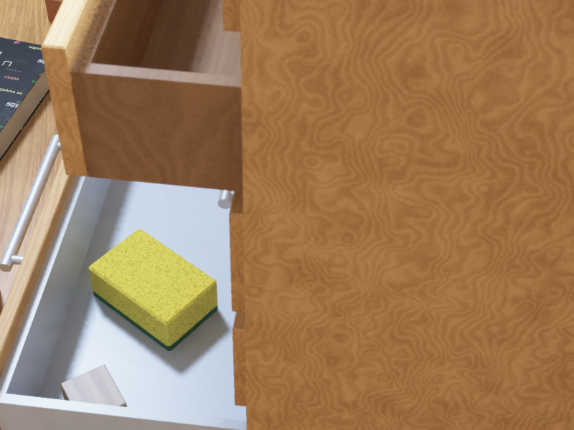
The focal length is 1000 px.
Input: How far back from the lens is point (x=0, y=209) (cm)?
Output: 98.5
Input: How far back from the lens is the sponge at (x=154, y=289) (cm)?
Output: 84.6
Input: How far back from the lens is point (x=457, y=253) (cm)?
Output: 52.3
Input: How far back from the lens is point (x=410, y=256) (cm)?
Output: 52.9
